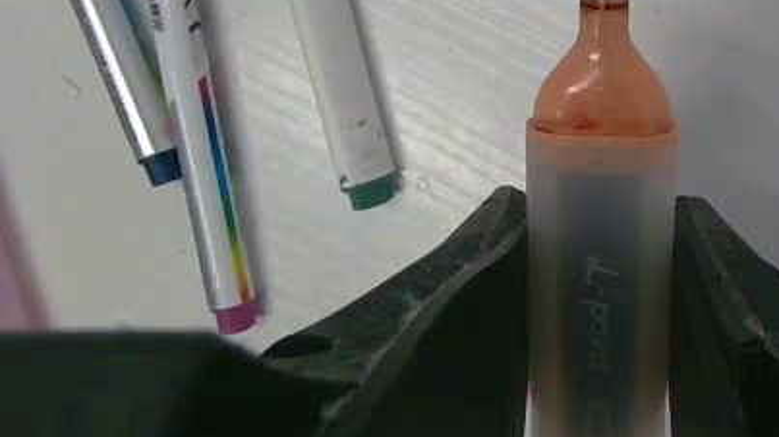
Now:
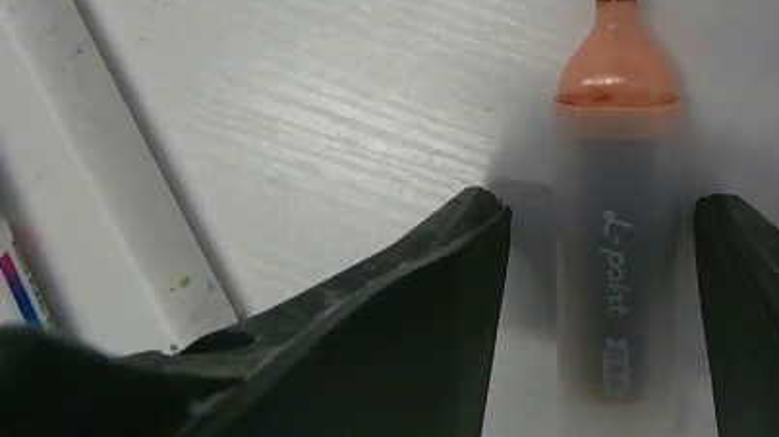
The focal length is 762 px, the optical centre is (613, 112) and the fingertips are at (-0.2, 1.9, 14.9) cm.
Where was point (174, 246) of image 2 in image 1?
[356, 90]
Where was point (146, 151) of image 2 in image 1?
[350, 1]
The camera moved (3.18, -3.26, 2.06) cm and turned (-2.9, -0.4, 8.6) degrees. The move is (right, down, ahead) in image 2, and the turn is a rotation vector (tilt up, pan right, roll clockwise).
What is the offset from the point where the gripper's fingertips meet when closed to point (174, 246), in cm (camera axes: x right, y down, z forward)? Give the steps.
Same point in image 1: (356, 90)
Lens distortion: small
Without the rotation = (356, 90) rotated by (2.9, 0.4, -8.6) degrees = (358, 90)
Disparity in x = 358 - 174 = 184 px
Pixels from centre = 358 - 613 = -255 px
Depth = (focal length × move right - pixels from centre × move ahead) / disparity = (762 × 3.18 - (-255) × 2.06) / 184 = (2423.16 - (-525.3)) / 184 = 2948.46 / 184 = 16.0 cm
Right of the camera = (x - centre x) × depth / focal length = (174 - 613) × 16.0 / 762 = -9.2 cm
Down from the camera = (y - centre y) × depth / focal length = (246 - 112) × 16.0 / 762 = 2.8 cm
Offset = (right, down, depth) - fingertips = (-9.2, 2.8, 16.0) - (-0.2, 1.9, 14.9) = (-9.0, 0.9, 1.1) cm
Is that point where the fingertips would close? no
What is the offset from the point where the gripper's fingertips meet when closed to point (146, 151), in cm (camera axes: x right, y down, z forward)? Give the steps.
Same point in image 1: (350, 1)
Lens distortion: small
Without the rotation = (350, 1) rotated by (2.9, 0.4, -8.6) degrees = (337, 2)
Disparity in x = 337 - 146 = 191 px
Pixels from centre = 337 - 613 = -276 px
Depth = (focal length × move right - pixels from centre × move ahead) / disparity = (762 × 3.18 - (-276) × 2.06) / 191 = (2423.16 - (-568.56)) / 191 = 2991.72 / 191 = 15.7 cm
Right of the camera = (x - centre x) × depth / focal length = (146 - 613) × 15.7 / 762 = -9.6 cm
Down from the camera = (y - centre y) × depth / focal length = (151 - 112) × 15.7 / 762 = 0.8 cm
Offset = (right, down, depth) - fingertips = (-9.6, 0.8, 15.7) - (-0.2, 1.9, 14.9) = (-9.4, -1.1, 0.8) cm
Is that point where the fingertips would close? no
